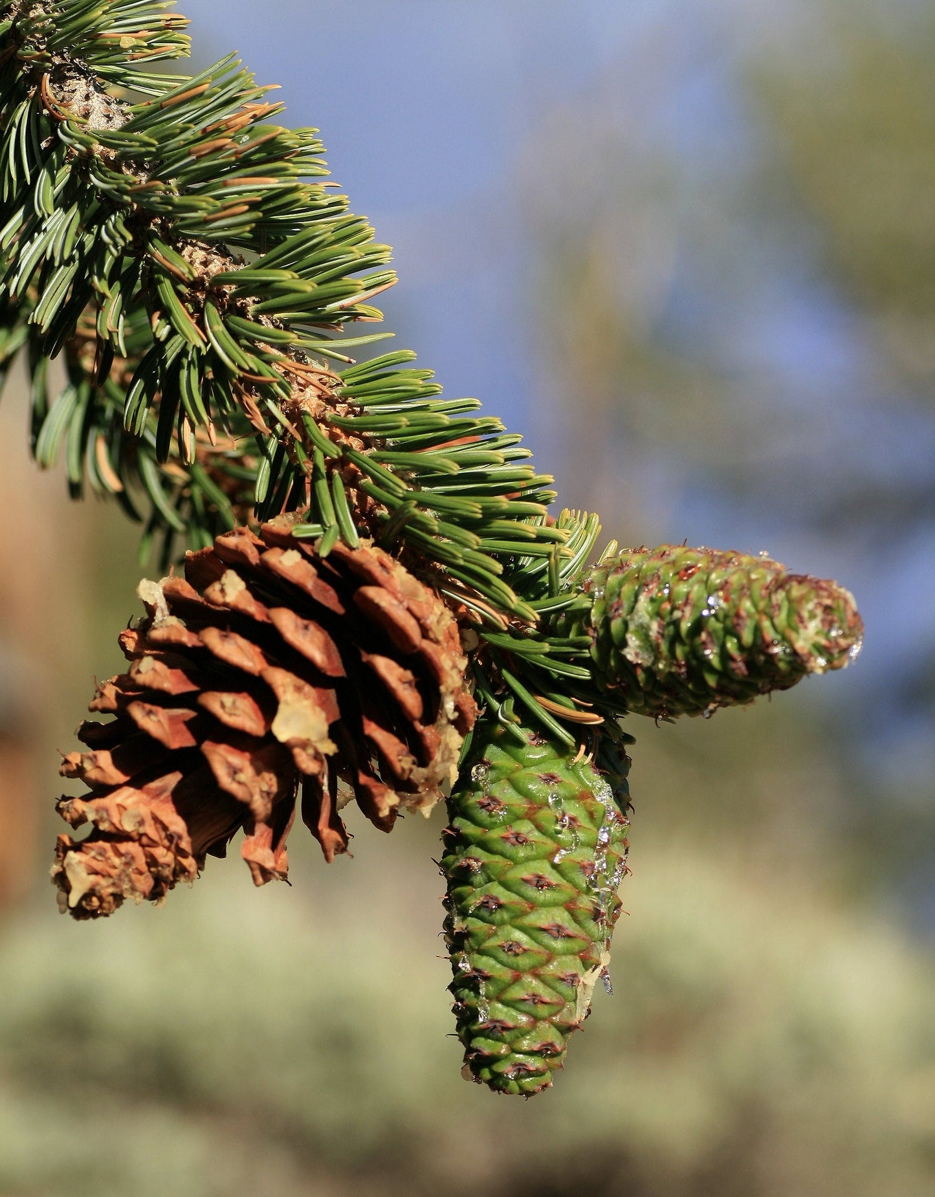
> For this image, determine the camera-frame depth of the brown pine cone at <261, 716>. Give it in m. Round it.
0.28
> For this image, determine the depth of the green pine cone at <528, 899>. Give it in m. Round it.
0.30
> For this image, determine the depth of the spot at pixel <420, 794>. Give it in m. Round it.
0.28
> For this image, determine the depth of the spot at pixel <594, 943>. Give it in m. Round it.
0.31
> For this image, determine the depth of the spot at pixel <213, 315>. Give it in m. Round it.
0.30
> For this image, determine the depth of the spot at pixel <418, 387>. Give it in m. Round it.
0.30
